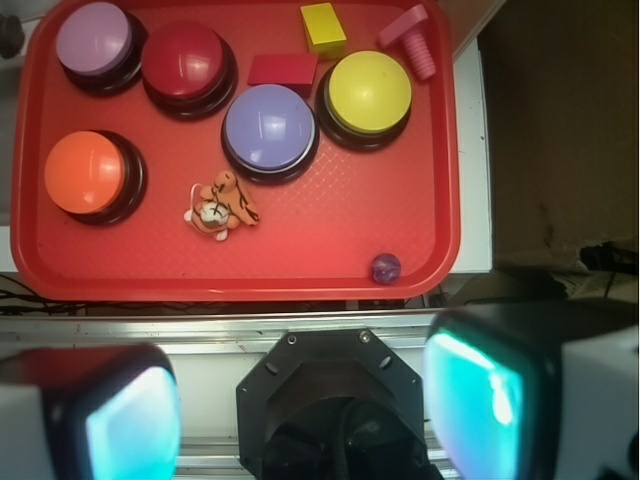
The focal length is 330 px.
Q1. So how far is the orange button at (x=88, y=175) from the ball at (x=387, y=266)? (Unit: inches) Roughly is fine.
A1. 10 in

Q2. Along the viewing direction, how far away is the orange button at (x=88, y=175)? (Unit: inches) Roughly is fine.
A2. 10 in

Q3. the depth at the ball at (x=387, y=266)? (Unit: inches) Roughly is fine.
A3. 11 in

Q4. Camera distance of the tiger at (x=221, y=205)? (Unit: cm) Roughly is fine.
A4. 27 cm

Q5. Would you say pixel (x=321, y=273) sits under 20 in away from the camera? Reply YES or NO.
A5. YES

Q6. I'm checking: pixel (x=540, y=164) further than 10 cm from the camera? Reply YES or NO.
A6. YES

